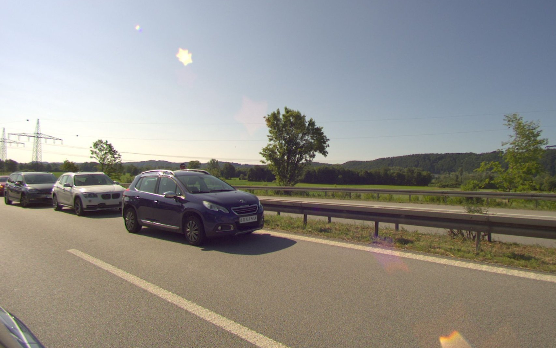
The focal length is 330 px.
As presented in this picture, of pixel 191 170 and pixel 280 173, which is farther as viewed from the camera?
pixel 280 173

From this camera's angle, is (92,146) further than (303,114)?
Yes

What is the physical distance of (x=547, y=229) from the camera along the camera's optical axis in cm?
502

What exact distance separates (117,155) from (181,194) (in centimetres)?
6696

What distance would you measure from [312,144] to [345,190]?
998 centimetres

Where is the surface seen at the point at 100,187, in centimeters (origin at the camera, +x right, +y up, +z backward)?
(-672, -50, -1226)

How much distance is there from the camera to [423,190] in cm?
1893

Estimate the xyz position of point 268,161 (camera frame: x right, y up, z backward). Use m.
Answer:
(-0.94, 1.21, -32.14)

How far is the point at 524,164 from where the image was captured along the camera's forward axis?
788 inches

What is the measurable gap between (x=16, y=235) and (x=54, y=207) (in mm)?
5982

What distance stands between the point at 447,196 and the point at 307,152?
13.9 meters

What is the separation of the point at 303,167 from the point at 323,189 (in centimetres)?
849

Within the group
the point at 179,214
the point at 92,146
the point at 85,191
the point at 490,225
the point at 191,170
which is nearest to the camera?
the point at 490,225

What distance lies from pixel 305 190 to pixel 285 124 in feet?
28.8

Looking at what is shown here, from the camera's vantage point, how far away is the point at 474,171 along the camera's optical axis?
2074 cm

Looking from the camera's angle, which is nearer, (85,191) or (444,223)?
(444,223)

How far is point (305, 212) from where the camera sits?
8.08m

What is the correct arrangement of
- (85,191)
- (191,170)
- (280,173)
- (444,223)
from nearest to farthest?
(444,223) → (191,170) → (85,191) → (280,173)

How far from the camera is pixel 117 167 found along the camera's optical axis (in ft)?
219

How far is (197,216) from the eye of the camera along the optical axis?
21.6 feet

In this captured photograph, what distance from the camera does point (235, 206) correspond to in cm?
664

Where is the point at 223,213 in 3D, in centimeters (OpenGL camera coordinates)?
(-108, -75, -641)

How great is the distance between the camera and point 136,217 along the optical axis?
8.02m
